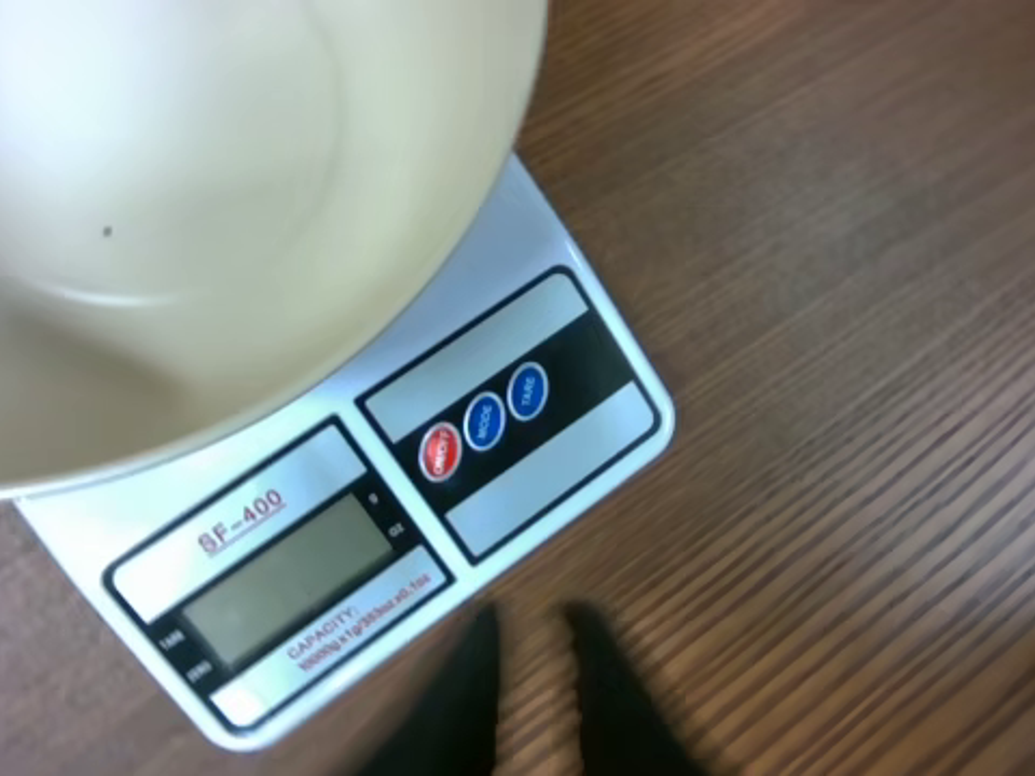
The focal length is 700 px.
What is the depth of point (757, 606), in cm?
22.4
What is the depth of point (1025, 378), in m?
0.247
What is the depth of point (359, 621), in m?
0.184
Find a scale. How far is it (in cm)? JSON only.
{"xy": [268, 559], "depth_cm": 17.7}
